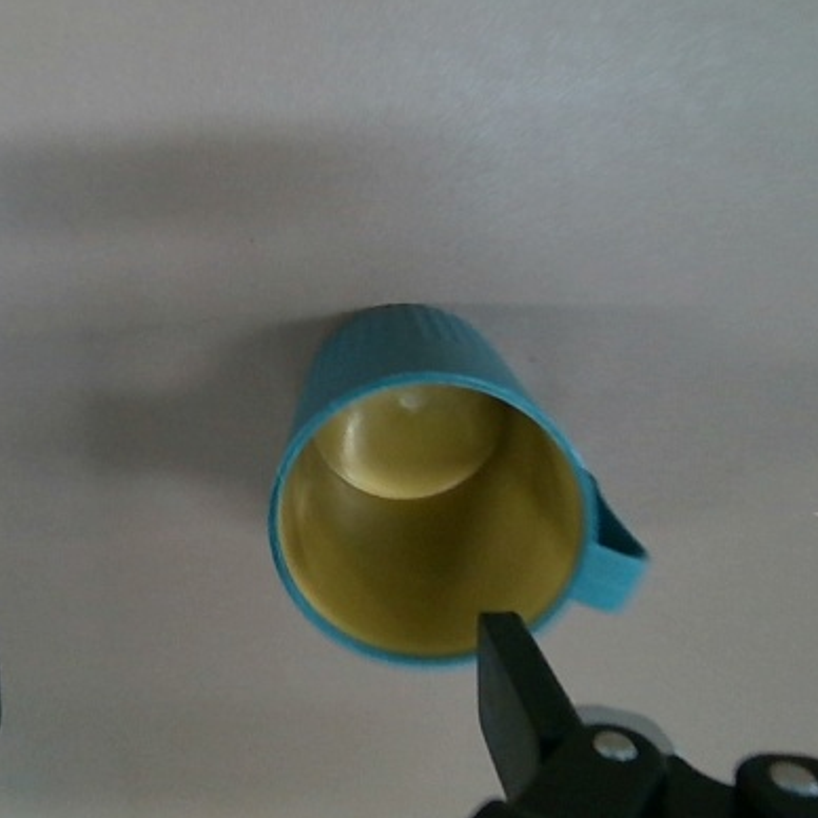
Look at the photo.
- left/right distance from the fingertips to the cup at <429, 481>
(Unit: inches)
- Roughly 2.4 in to the right.
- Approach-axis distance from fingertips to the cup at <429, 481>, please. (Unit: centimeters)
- Still 13.2 cm.
